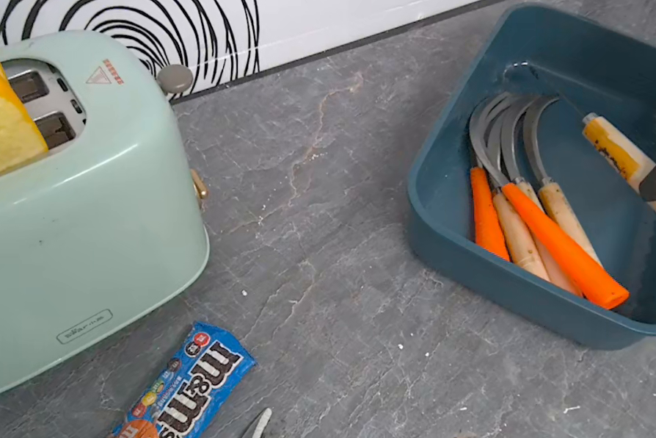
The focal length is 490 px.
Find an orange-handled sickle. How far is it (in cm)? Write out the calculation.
Pixel: (580, 267)
Edges: (508, 201), (618, 305)
Size in pixels = √((618 − 508)² + (305 − 201)²) = 151 px
Real size ≈ 12.9 cm
Depth = focal length × real size ÷ size in pixels = 490 × 12.9 ÷ 151 = 41.9 cm
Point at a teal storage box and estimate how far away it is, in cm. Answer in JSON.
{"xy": [550, 53], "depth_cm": 58.2}
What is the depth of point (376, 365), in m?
0.41
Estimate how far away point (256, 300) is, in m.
0.43
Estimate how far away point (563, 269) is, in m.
0.43
